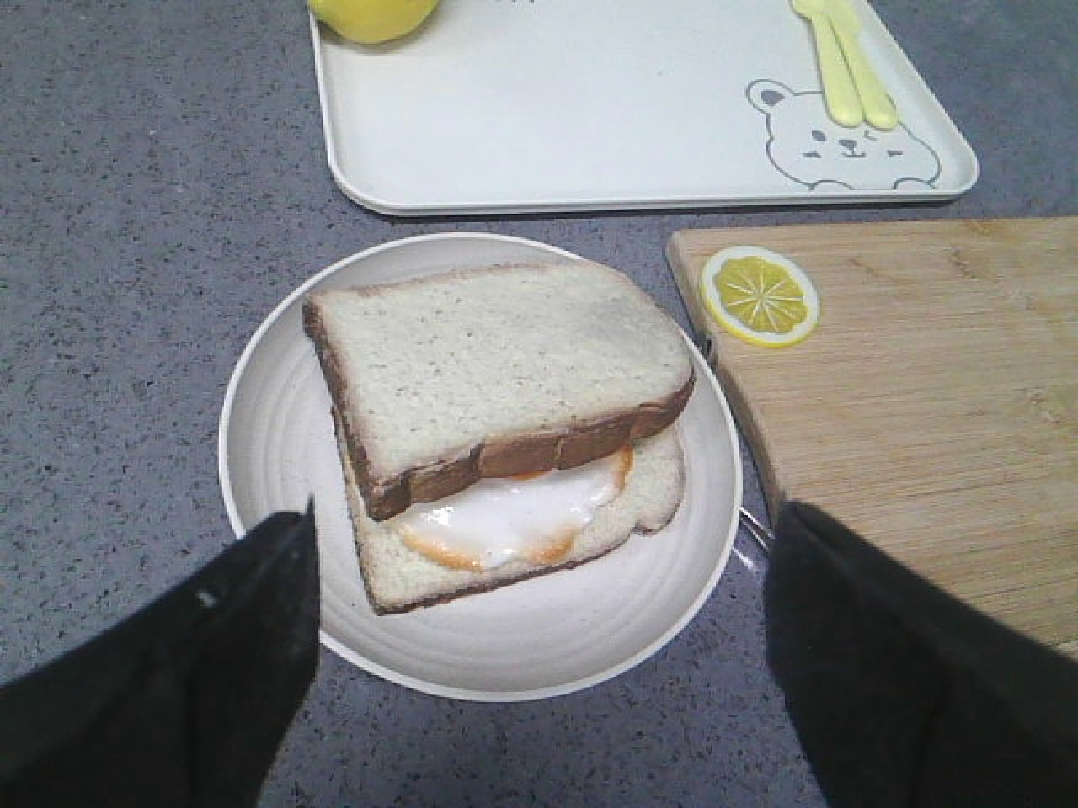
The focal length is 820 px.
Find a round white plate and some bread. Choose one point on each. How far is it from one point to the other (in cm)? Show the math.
Round white plate: pixel (548, 635), depth ≈ 29.6 cm
Bread: pixel (484, 371), depth ≈ 30.3 cm
Gap in the image plane ≈ 9.7 cm
Depth gap = 30.3 − 29.6 = 0.7 cm
Distance = √(gap in the image plane² + depth gap²) = √(9.7² + 0.7²) = 9.7 cm
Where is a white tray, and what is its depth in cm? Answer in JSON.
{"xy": [514, 105], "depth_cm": 46.3}
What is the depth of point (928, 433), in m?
0.371
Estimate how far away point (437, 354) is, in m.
0.309
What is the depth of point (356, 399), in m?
0.286
